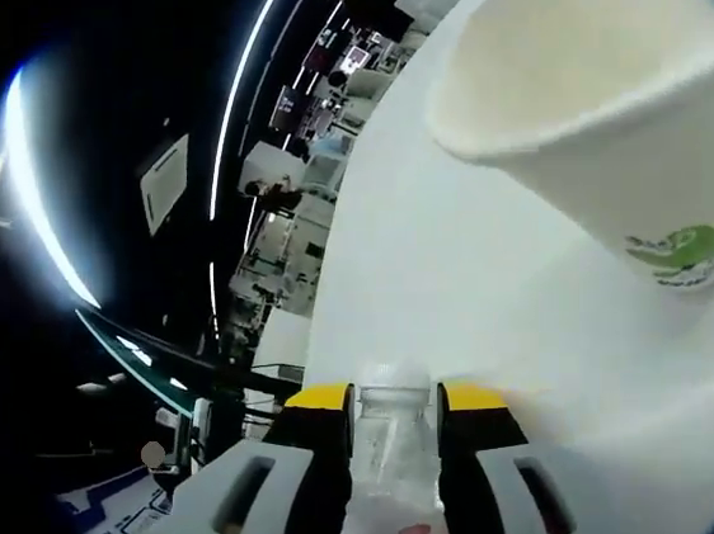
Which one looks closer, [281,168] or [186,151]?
[186,151]

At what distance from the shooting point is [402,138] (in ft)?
1.120

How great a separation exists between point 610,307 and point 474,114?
77 mm

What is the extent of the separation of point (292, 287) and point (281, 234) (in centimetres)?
112.2

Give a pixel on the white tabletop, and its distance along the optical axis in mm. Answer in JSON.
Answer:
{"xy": [452, 284], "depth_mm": 146}

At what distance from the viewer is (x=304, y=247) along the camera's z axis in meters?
4.700

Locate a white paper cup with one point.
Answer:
[605,119]

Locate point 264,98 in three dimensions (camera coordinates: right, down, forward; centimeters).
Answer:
(-198.0, -338.0, 443.8)

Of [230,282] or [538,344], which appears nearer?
[538,344]

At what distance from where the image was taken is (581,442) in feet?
0.159

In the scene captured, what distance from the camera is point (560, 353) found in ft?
0.234

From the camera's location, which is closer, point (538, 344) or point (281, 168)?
point (538, 344)

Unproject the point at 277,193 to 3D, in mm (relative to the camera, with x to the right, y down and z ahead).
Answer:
(-1024, -924, 3222)

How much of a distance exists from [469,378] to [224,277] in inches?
211.57

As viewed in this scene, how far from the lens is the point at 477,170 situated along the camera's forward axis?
0.514 ft

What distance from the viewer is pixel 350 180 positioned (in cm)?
60.6

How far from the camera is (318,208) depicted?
344.4 centimetres

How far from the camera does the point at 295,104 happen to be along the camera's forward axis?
2.800 meters

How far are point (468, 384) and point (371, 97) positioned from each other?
2.781 metres

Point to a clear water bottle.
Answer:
[391,475]
